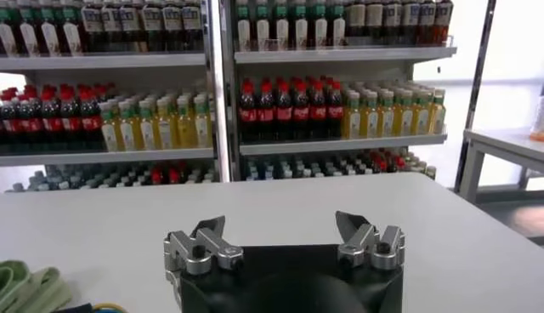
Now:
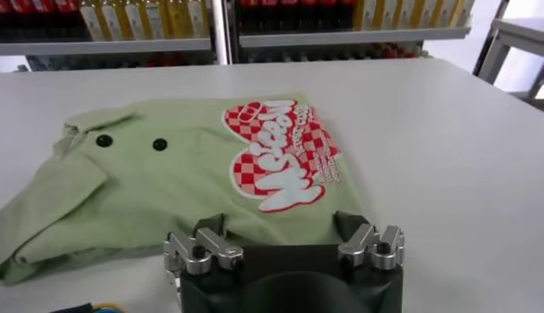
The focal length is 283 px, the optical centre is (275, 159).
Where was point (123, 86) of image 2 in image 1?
[129, 206]
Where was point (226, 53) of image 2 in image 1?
[228, 159]
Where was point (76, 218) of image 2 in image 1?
out of view
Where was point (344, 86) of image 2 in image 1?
[332, 203]
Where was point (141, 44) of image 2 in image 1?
[150, 154]
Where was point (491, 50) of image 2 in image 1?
[469, 155]
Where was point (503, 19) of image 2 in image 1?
[472, 129]
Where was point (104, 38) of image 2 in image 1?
[118, 149]
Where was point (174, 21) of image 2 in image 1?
[182, 134]
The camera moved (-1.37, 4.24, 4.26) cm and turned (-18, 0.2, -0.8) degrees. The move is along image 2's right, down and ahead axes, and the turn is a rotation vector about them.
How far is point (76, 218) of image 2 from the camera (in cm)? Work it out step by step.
Same point in image 1: out of view, so can't triangulate
Depth ~ 20.8 cm
